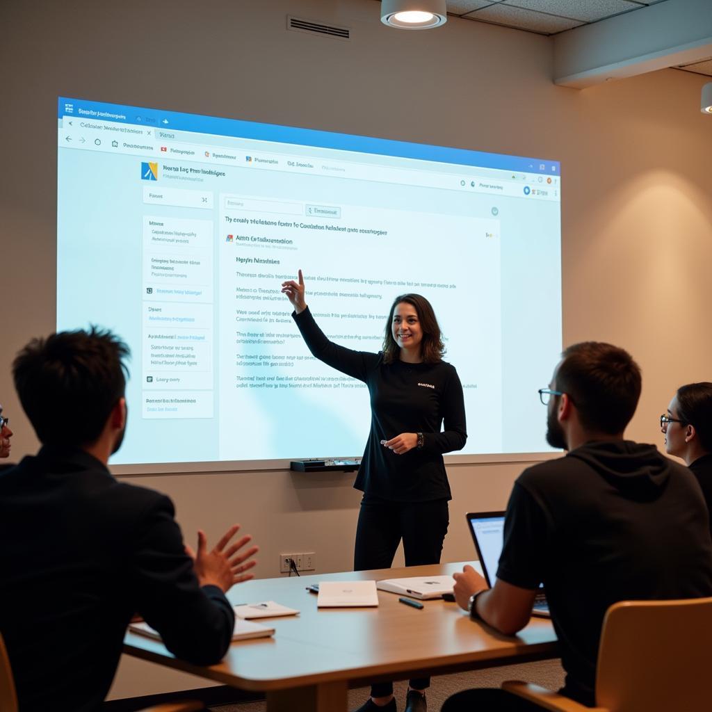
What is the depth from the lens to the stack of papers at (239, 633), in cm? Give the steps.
Edges: (134, 632), (272, 628)
True size across the line of sight ~ 31.3 cm
Size in the image = sqrt((272 - 134)**2 + (632 - 628)**2) = 138 px
Focal length ~ 880 px
Depth = focal length * true size / size in the image = 880 * 31.3 / 138 = 199.6 cm
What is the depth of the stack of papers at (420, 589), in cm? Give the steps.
Edges: (377, 588), (454, 584)
True size across the line of sight ~ 22.3 cm
Size in the image = sqrt((454 - 377)**2 + (588 - 584)**2) = 77 px
Depth = focal length * true size / size in the image = 880 * 22.3 / 77 = 254.9 cm
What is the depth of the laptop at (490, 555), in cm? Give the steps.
Edges: (481, 512), (536, 617)
True size across the line of sight ~ 31.6 cm
Size in the image = sqrt((536 - 481)**2 + (617 - 512)**2) = 119 px
Depth = focal length * true size / size in the image = 880 * 31.6 / 119 = 233.7 cm
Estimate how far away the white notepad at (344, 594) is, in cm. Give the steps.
Edges: (317, 595), (377, 594)
True size across the line of sight ~ 16.8 cm
Size in the image = sqrt((377 - 317)**2 + (595 - 594)**2) = 60 px
Depth = focal length * true size / size in the image = 880 * 16.8 / 60 = 246.4 cm
